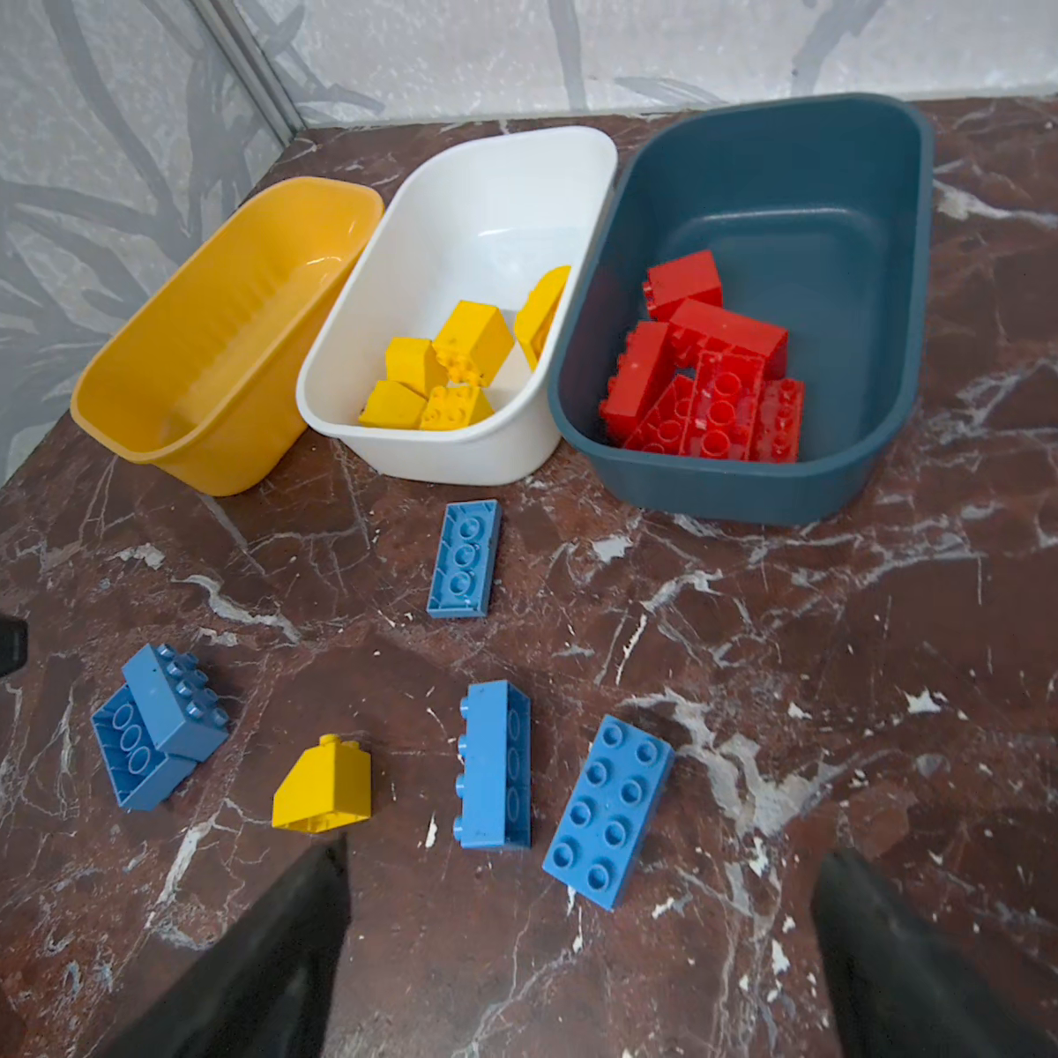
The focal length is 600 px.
Does the width of the studs-up blue brick at 614,799 exceed 2 cm? (Y/N)
=> Y
Which horizontal direction in the frame leads the studs-up blue brick at 614,799 to the blue lego at 179,711?
=> Left
Where is the yellow tub at 185,391 relative to the studs-up blue brick at 614,799 in the image, left or right?
=> Left
in the photo, does the yellow tub at 185,391 have to go down or up to get to the studs-up blue brick at 614,799?
=> Down
Ignoring left and right, is the yellow tub at 185,391 up or down from the blue lego at 179,711 in the picture?
=> Up
With the camera as the reference point, is the studs-up blue brick at 614,799 closer or farther than the yellow tub at 185,391?
=> Closer
The yellow tub at 185,391 is the goal; which way does the blue lego at 179,711 move relative to the camera: farther or closer?
=> Farther
